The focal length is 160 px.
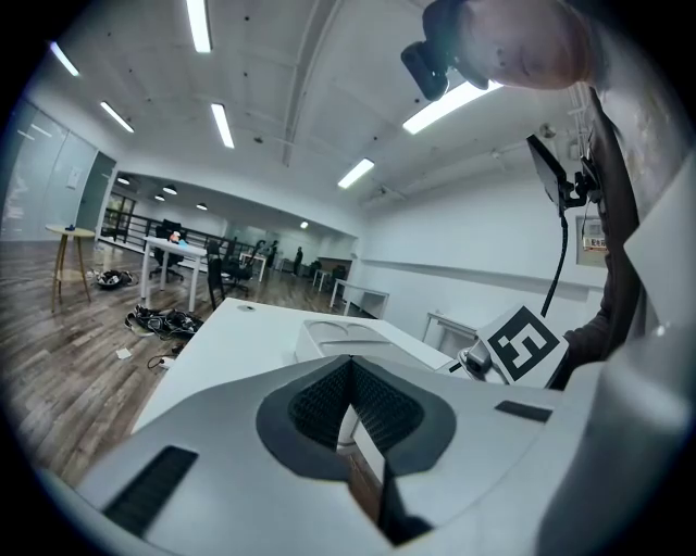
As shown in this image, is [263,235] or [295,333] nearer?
[295,333]

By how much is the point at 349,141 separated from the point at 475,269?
3100 mm

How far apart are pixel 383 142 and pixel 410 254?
214.9 centimetres

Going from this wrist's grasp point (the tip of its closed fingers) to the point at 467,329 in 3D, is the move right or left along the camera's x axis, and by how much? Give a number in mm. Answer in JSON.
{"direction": "right", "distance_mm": 1250}

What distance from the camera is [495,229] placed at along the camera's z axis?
1768mm

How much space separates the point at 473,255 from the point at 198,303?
12.896 feet

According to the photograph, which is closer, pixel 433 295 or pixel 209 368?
pixel 209 368

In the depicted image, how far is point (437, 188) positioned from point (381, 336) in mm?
3433

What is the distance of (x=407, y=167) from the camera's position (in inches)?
109.45

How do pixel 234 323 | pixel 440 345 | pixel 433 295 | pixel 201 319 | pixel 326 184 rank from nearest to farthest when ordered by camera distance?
pixel 234 323
pixel 201 319
pixel 440 345
pixel 433 295
pixel 326 184

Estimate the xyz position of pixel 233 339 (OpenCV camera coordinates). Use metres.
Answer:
(-0.278, 0.149, 0.329)

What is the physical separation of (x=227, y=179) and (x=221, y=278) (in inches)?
119.47

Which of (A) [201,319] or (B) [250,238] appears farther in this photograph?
(B) [250,238]

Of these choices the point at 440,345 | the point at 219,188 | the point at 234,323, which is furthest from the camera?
the point at 219,188

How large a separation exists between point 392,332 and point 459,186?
2.970 meters

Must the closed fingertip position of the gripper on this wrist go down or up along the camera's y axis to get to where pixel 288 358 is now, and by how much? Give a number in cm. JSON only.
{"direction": "down", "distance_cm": 13.2}

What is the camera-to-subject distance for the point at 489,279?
182.7 cm

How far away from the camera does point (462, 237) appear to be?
87.27 inches

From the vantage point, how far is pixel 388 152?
8.326ft

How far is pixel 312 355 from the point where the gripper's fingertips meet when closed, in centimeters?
19.3

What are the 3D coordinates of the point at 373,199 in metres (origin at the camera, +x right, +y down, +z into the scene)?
(0.611, -2.069, 4.103)

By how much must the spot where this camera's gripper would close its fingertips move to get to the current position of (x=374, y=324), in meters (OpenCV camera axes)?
(0.115, 0.187, 0.704)

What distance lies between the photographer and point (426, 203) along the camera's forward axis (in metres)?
2.982

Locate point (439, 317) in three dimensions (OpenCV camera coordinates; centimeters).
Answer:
(108.0, 49.2, 182.0)

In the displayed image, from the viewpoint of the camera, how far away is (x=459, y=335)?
2057 millimetres

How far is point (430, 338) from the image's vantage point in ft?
8.033

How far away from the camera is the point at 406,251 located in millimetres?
3294
